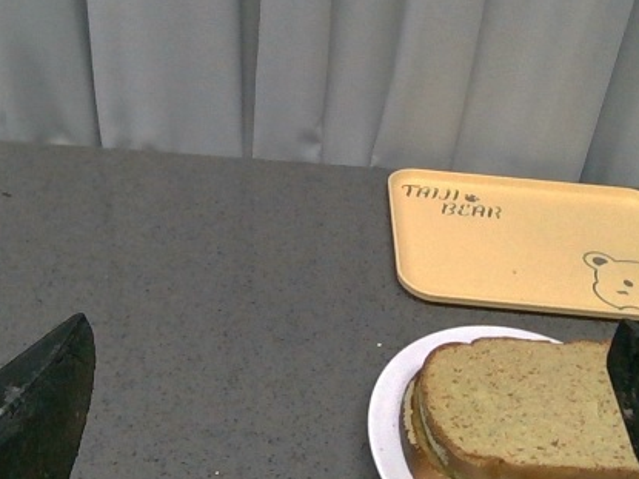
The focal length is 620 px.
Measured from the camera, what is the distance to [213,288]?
1.765 feet

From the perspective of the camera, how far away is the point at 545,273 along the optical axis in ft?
1.969

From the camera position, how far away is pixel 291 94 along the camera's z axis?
69.6 cm

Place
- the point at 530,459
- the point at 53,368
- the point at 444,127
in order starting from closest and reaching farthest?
1. the point at 53,368
2. the point at 530,459
3. the point at 444,127

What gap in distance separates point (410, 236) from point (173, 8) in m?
0.348

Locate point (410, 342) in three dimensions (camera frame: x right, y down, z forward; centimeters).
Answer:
(7.3, 8.3, 50.5)

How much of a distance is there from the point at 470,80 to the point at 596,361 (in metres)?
0.377

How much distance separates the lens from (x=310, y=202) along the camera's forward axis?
0.676 m

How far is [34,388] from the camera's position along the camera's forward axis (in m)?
0.077

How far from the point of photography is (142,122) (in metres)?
0.725

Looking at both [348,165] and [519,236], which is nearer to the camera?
[519,236]

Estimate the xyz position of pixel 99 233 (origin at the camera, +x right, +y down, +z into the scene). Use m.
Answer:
(-0.216, -0.006, 0.594)

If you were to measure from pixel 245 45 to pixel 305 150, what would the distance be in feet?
0.462

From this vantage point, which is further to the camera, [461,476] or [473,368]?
[473,368]

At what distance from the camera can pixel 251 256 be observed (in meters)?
0.585

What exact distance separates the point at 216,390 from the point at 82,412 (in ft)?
1.190

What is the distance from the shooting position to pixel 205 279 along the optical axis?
0.549m

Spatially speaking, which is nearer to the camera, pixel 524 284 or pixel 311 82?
pixel 524 284

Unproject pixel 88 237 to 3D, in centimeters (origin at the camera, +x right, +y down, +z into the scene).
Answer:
(-22.4, -0.2, 58.6)

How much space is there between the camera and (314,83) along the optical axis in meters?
0.688

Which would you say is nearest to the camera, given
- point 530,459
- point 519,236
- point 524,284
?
point 530,459

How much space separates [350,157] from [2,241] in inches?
15.48

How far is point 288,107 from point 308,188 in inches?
3.83
